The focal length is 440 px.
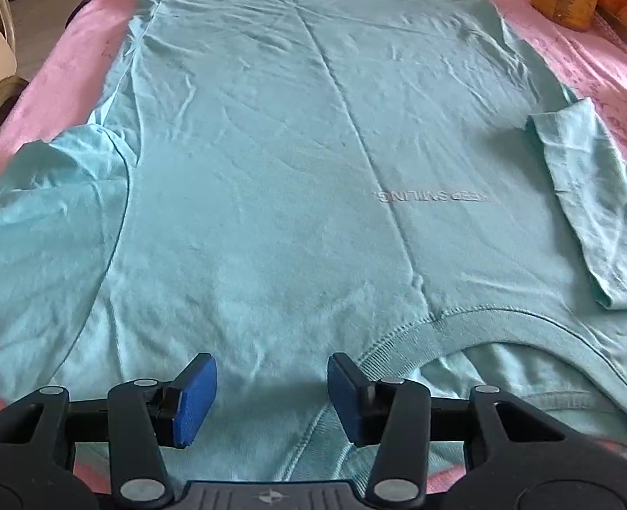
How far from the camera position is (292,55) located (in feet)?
1.023

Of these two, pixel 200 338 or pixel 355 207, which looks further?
pixel 355 207

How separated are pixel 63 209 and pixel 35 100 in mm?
156

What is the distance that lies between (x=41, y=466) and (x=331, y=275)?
0.150 metres

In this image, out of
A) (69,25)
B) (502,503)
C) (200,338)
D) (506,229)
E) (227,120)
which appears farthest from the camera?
(69,25)

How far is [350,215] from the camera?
0.707ft

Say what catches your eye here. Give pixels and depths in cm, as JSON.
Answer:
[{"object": "mint green T-shirt", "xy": [268, 153], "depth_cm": 24.1}, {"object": "pink blanket", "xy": [64, 47], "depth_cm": 34.2}]

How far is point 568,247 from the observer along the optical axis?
0.212m

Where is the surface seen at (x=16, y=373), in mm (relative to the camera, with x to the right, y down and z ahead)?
(-127, 52, 151)

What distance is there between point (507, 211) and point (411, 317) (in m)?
0.092

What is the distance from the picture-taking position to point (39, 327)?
0.166 metres

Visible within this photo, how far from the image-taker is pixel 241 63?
30.4 centimetres

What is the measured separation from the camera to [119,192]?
216 mm

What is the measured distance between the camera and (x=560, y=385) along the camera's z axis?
165 millimetres

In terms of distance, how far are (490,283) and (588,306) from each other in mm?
58

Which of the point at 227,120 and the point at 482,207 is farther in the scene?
the point at 227,120

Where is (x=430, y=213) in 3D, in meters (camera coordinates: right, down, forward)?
(0.061, -0.021, 0.219)

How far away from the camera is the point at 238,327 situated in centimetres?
17.7
